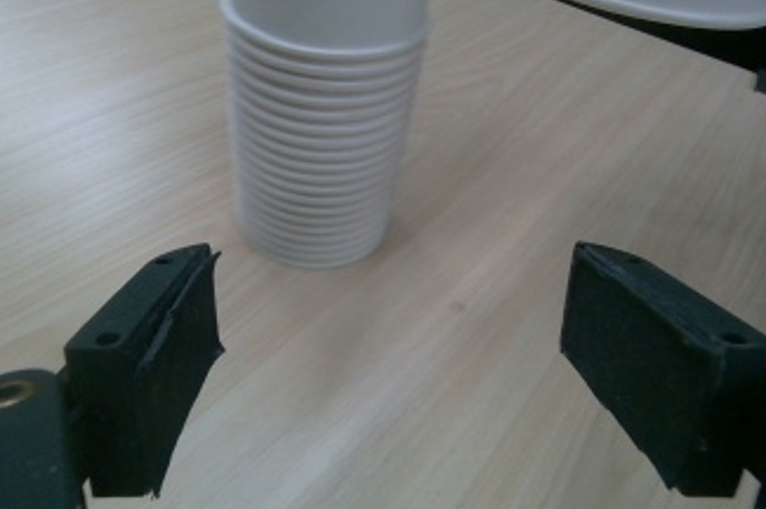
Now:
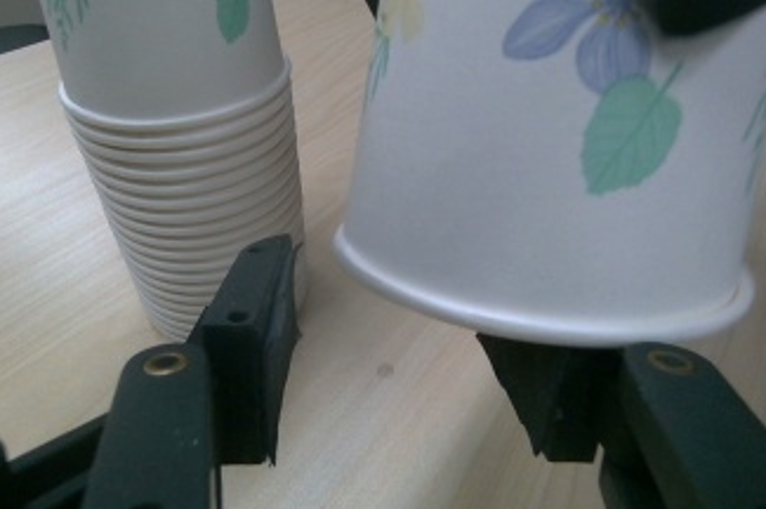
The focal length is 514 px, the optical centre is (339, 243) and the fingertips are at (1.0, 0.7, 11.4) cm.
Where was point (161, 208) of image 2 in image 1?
[293, 129]
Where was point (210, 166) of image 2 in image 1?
[349, 97]
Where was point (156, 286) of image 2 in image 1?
[265, 201]
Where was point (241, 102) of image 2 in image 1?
[391, 45]
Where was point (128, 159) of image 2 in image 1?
[276, 78]
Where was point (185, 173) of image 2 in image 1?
[326, 99]
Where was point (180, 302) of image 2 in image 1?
[285, 221]
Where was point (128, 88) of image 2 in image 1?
[298, 12]
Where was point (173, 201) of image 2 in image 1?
[307, 124]
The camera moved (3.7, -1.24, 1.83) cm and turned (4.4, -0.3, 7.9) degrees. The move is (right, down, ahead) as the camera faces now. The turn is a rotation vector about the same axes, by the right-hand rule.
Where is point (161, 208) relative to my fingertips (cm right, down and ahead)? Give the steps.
Same point in image 1: (293, 129)
Lens distortion: small
Without the rotation = (293, 129) rotated by (-4.4, 0.3, -7.9) degrees = (284, 177)
Parallax in x = 284 − 161 = 123 px
Pixels from centre = 284 − 339 = -55 px
Depth = (focal length × move right − pixels from centre × move ahead) ÷ parallax = (514 × 3.7 − (-55) × 1.83) ÷ 123 = (1901.8 − (-100.65)) ÷ 123 = 2002.45 ÷ 123 = 16.3 cm
Right of the camera = (x − centre x) × depth ÷ focal length = (161 − 339) × 16.3 ÷ 514 = -5.6 cm
Down from the camera = (y − centre y) × depth ÷ focal length = (208 − 243) × 16.3 ÷ 514 = -1.1 cm
Offset = (right, down, depth) − fingertips = (-5.6, -1.1, 16.3) − (1.0, 0.7, 11.4) = (-6.6, -1.8, 4.9) cm
Between the fingers? no
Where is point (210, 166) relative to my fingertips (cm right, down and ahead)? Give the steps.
Same point in image 1: (349, 97)
Lens distortion: small
Without the rotation = (349, 97) rotated by (-4.4, 0.3, -7.9) degrees = (334, 139)
Parallax in x = 334 − 210 = 124 px
Pixels from centre = 334 − 339 = -5 px
Depth = (focal length × move right − pixels from centre × move ahead) ÷ parallax = (514 × 3.7 − (-5) × 1.83) ÷ 124 = (1901.8 − (-9.15)) ÷ 124 = 1910.95 ÷ 124 = 15.4 cm
Right of the camera = (x − centre x) × depth ÷ focal length = (210 − 339) × 15.4 ÷ 514 = -3.9 cm
Down from the camera = (y − centre y) × depth ÷ focal length = (166 − 243) × 15.4 ÷ 514 = -2.3 cm
Offset = (right, down, depth) − fingertips = (-3.9, -2.3, 15.4) − (1.0, 0.7, 11.4) = (-4.9, -3.0, 4.0) cm
Between the fingers? no
